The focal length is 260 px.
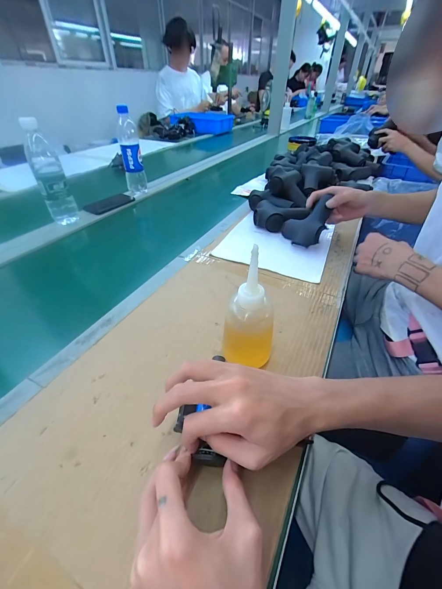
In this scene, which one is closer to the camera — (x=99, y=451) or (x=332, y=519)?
(x=99, y=451)

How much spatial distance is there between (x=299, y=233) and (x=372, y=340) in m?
0.286

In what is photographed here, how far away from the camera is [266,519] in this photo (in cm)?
22.6

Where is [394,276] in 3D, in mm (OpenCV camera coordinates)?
(304, -32, 453)

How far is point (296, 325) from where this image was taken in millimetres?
405

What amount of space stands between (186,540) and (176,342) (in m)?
0.231

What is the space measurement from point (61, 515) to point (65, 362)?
0.177m

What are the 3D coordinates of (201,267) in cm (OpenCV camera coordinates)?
(-4.1, -5.4, 52.5)

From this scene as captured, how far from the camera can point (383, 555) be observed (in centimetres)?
33.0

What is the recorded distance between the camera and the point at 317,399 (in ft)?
0.777

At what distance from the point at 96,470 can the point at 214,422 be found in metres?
0.144

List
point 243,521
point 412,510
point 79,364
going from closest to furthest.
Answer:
point 243,521 → point 79,364 → point 412,510

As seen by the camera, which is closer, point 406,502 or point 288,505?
point 288,505

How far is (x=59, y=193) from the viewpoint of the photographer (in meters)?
0.649

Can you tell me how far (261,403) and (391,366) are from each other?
441mm

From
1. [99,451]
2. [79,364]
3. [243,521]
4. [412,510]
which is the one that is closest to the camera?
[243,521]

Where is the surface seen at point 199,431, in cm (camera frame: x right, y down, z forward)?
(-1.7, 11.2, 21.0)

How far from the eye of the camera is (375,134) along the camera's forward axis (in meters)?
1.144

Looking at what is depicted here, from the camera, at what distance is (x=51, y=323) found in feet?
2.640

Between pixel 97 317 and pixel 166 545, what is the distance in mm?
821

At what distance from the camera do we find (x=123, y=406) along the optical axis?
302 mm

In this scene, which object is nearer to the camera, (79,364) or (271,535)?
(271,535)

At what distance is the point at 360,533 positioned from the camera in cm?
35.1
